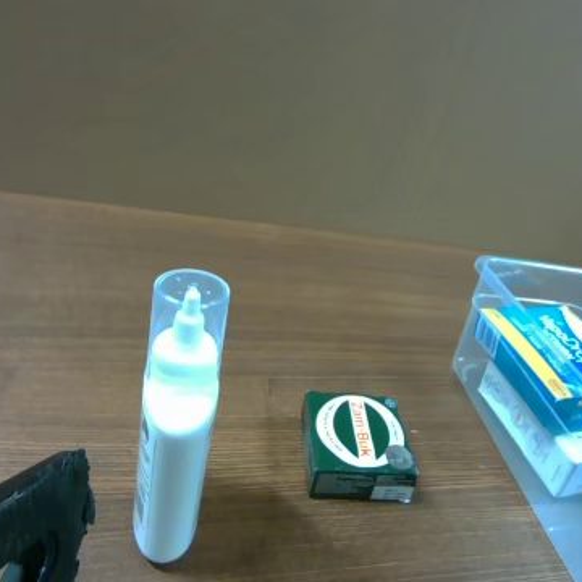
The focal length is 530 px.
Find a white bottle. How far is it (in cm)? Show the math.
Location: (189, 293)
Edge pixels: (143, 412), (212, 420)
Span in pixels = √((212 - 143)² + (420 - 412)²) = 69 px
Physical span ≈ 2.7 cm
Distance = focal length · physical span / span in pixels = 530 · 2.7 / 69 = 20.7 cm
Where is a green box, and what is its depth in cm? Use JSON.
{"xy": [362, 468], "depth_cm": 30.1}
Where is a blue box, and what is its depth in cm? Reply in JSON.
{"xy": [542, 338], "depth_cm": 37.1}
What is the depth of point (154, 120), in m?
0.53
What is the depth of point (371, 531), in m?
0.29
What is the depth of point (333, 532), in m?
0.29
